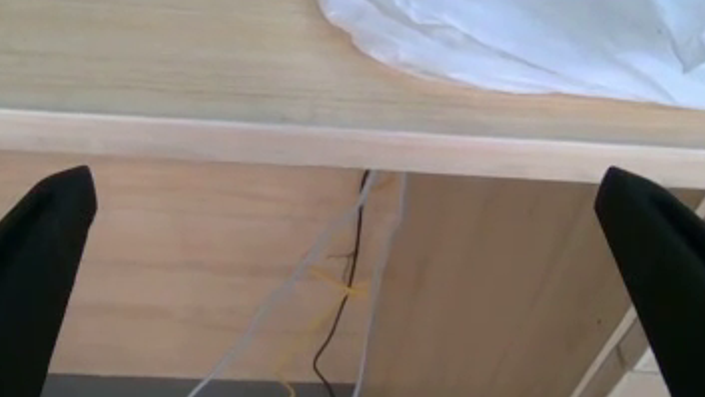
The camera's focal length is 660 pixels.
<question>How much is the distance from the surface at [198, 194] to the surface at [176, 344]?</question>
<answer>About 348 mm, straight-line.</answer>
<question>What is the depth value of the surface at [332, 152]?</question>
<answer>Looks like 243 mm.</answer>
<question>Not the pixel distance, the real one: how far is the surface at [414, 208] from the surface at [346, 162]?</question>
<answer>About 571 mm, straight-line.</answer>
